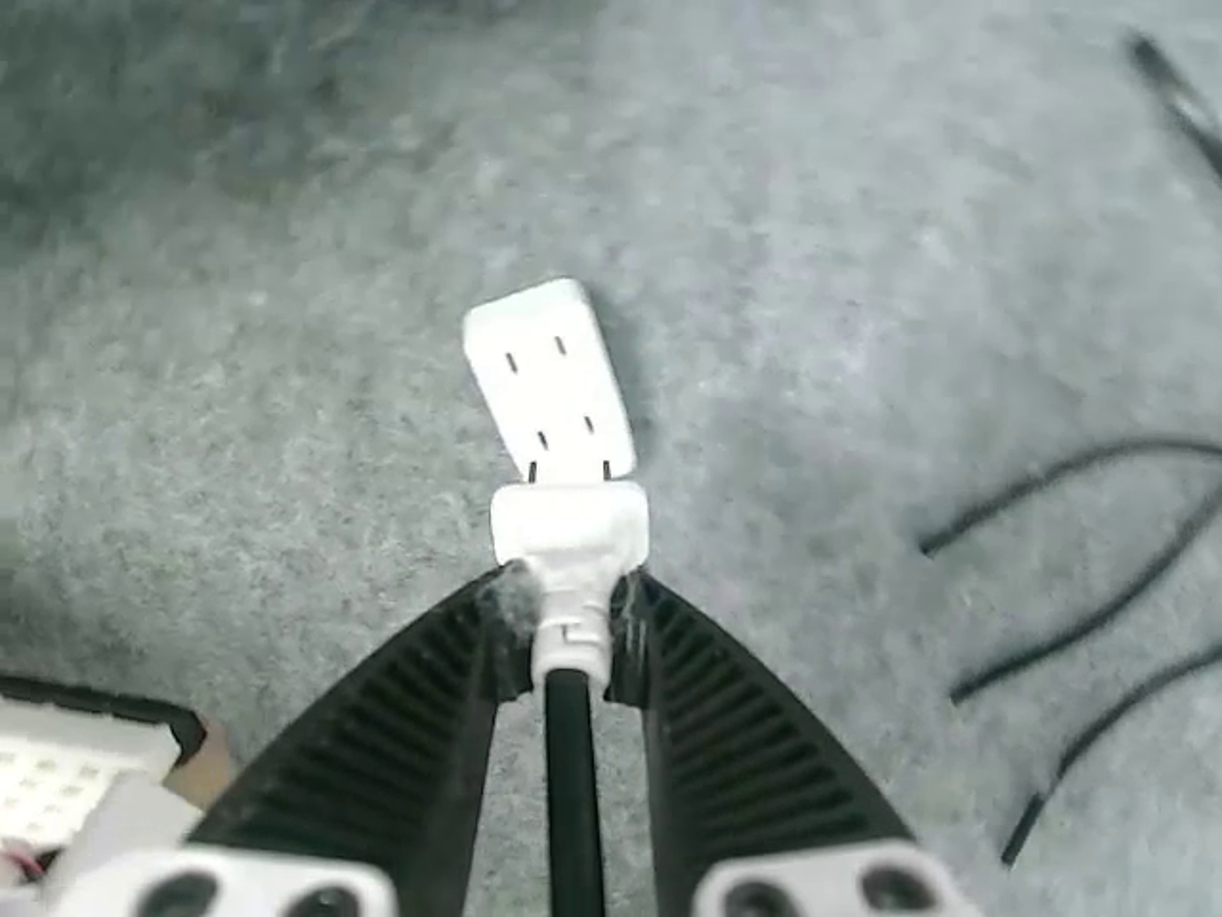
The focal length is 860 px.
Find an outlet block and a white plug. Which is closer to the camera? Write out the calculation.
Outlet block: at (550, 383), depth ≈ 20.5 cm
White plug: at (568, 526), depth ≈ 12.8 cm
Depths: 12.8 < 20.5
Answer: white plug
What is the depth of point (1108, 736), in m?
0.290
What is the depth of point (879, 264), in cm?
22.6
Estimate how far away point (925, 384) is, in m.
0.239
